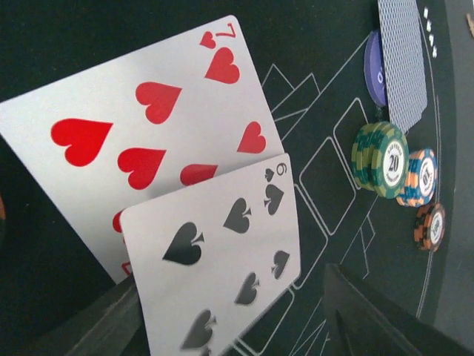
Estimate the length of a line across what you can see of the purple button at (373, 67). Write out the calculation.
Physical size: about 4.0 cm
Endpoints: (370, 36), (377, 104)
Size in the image = sqrt((377 - 370)^2 + (104 - 36)^2) = 68 px
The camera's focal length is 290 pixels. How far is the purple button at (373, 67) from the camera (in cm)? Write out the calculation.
Distance from the camera = focal length * physical size / size in the image = 290 * 4.0 / 68 = 17.1 cm
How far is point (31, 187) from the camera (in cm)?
7.4
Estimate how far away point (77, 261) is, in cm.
8.1
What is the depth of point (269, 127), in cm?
12.4
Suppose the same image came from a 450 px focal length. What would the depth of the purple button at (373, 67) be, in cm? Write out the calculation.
Distance from the camera = focal length * physical size / size in the image = 450 * 4.0 / 68 = 26.5 cm
